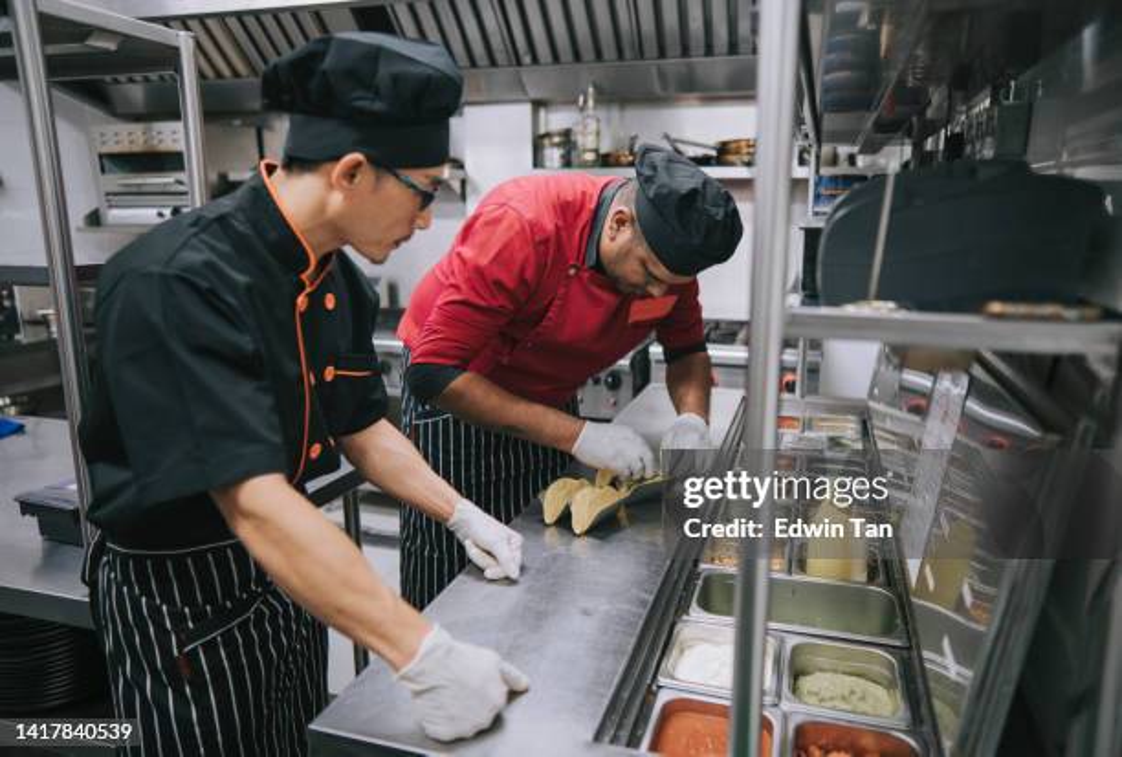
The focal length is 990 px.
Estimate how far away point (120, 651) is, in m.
1.446
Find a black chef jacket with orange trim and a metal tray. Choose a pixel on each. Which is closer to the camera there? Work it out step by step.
Black chef jacket with orange trim: at (220, 367), depth ≈ 120.4 cm
Metal tray: at (809, 607), depth ≈ 159.2 cm
Compare the depths: 120.4 < 159.2
Answer: black chef jacket with orange trim
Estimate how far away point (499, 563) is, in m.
1.530
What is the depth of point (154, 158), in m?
3.699
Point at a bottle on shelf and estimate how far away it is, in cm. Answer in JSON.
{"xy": [587, 129], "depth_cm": 344.4}
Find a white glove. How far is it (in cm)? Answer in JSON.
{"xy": [457, 686], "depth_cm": 115.3}
